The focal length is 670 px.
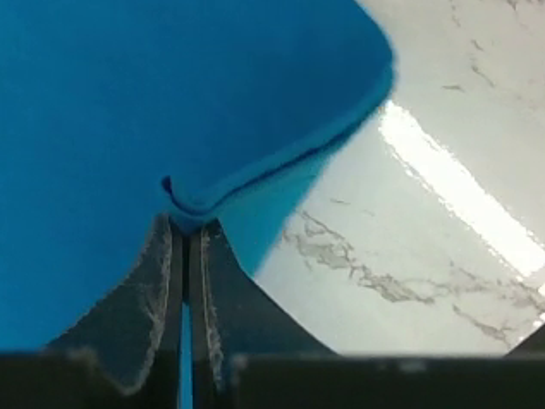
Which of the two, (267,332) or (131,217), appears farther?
(131,217)

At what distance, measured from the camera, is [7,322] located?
1.078 feet

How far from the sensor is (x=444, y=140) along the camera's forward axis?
31.6 centimetres

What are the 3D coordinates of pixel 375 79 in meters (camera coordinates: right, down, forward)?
(0.047, -0.057, 0.309)

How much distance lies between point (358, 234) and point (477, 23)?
11.0cm

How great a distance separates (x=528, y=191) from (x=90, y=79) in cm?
20.8

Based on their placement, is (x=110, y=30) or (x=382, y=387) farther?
(x=110, y=30)

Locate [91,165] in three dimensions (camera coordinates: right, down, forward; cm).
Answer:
(-8.7, -1.8, 31.7)

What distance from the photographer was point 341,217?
0.33m

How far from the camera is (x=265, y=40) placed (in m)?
0.31

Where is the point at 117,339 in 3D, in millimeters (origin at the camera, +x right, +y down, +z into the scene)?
(-19, 16, 82)

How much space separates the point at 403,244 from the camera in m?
0.33

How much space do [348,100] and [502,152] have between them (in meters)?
0.07

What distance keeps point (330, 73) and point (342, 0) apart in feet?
0.11

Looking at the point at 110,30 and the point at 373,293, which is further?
the point at 373,293

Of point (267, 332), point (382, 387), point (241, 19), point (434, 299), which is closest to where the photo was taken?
point (382, 387)

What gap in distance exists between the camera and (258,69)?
0.31 m

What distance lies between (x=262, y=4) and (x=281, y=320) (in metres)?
0.24

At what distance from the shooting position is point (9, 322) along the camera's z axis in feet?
1.08

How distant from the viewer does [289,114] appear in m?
0.31

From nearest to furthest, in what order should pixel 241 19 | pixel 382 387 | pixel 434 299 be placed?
pixel 382 387, pixel 241 19, pixel 434 299

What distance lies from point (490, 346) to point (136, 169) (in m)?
0.18

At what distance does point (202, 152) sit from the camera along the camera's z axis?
312 mm
